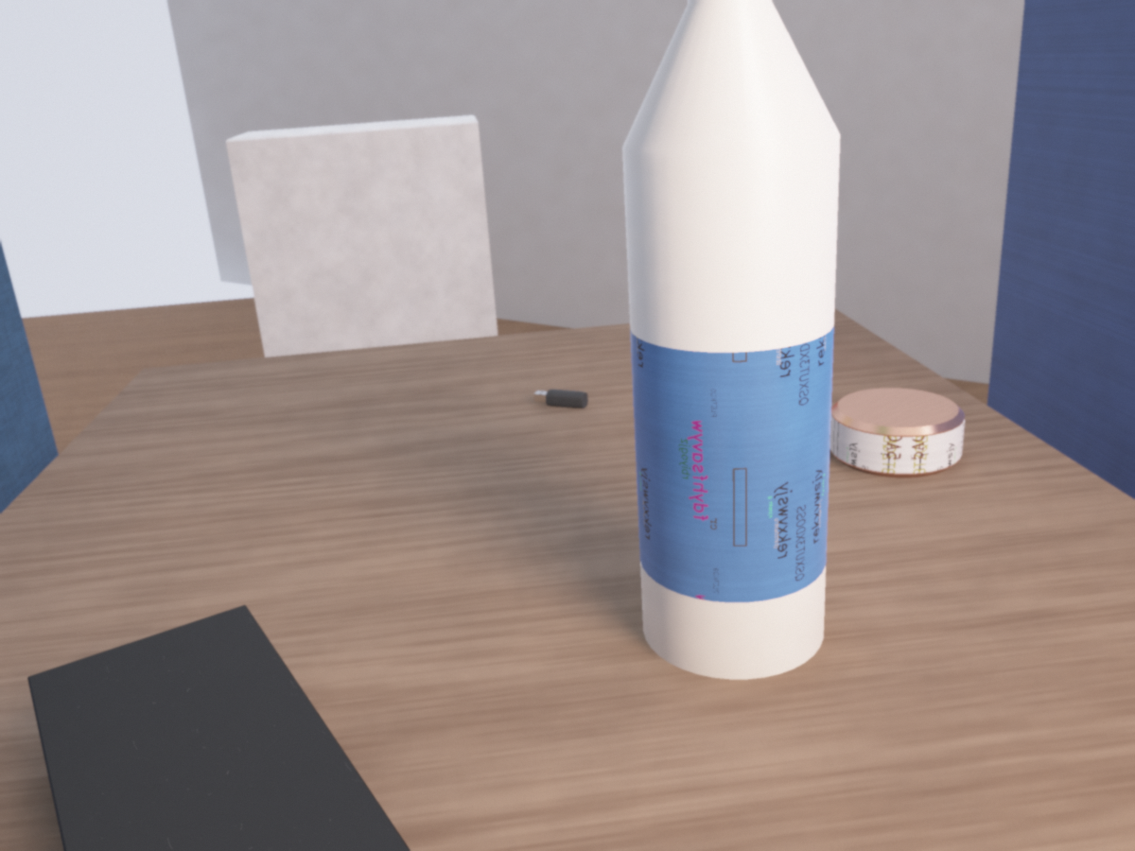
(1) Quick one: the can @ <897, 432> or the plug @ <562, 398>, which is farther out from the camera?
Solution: The plug
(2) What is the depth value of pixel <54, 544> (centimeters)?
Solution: 62.4 centimetres
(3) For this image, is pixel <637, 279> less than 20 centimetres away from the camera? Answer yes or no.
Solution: No
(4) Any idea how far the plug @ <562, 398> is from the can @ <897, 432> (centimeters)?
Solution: 27.6 centimetres
